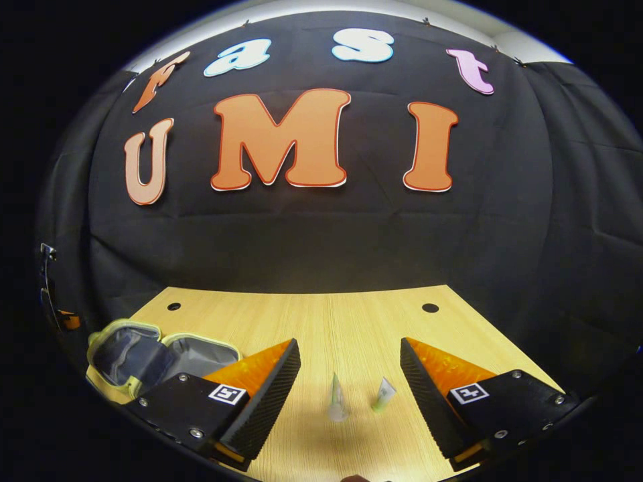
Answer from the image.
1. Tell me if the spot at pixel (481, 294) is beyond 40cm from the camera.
Yes
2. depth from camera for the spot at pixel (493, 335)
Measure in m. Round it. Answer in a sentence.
Looking through the camera, the spot at pixel (493, 335) is about 0.39m away.
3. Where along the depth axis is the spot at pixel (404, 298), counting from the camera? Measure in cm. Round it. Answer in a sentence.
The spot at pixel (404, 298) has a depth from the camera of 64cm.
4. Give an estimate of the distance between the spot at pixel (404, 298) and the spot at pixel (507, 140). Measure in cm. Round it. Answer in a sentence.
A string stretched from the spot at pixel (404, 298) to the spot at pixel (507, 140) would measure 73cm.
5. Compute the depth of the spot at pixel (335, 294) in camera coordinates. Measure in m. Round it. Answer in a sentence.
Along the camera's viewing axis, the spot at pixel (335, 294) is 0.68m out.
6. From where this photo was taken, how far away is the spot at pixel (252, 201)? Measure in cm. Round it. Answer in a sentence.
In this image, the depth of the spot at pixel (252, 201) is roughly 54cm.
